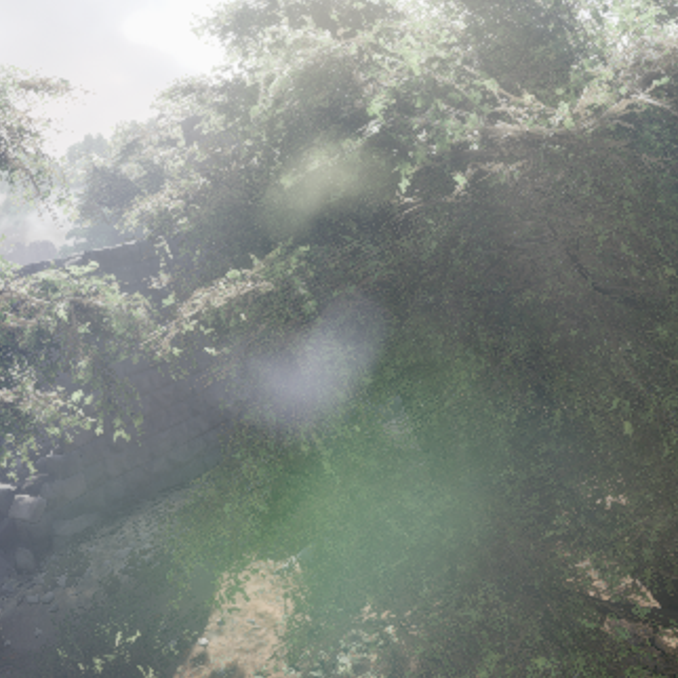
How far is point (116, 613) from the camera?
9.27m

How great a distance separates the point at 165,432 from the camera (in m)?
13.4

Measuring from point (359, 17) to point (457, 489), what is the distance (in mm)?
5474

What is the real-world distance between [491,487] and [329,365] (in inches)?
103

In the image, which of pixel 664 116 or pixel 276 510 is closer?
pixel 664 116

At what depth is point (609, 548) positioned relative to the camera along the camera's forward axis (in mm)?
4311

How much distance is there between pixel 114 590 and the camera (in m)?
10.1

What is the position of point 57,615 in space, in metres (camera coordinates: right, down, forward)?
(-4.02, 3.87, 9.97)

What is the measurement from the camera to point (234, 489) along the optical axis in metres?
5.53

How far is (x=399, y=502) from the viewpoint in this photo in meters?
4.86

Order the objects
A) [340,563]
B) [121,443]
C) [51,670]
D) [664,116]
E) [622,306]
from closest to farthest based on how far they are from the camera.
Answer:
[664,116] → [622,306] → [340,563] → [51,670] → [121,443]

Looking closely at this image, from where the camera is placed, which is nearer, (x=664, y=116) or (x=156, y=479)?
(x=664, y=116)

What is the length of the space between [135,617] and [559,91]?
894 centimetres

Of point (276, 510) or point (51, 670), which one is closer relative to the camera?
point (276, 510)

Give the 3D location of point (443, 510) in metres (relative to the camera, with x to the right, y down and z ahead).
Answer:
(0.80, 1.29, 5.43)

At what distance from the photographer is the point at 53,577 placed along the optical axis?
1046 centimetres

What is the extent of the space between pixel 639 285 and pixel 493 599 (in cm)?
188

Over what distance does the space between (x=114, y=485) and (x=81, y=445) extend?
1.08 metres

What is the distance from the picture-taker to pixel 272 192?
770 cm

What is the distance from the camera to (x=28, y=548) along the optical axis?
1138cm

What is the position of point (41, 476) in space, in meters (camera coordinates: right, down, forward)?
(-5.51, 2.46, 12.60)

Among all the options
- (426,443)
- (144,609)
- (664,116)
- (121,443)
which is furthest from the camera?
(121,443)

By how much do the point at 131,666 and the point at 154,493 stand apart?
4545 mm
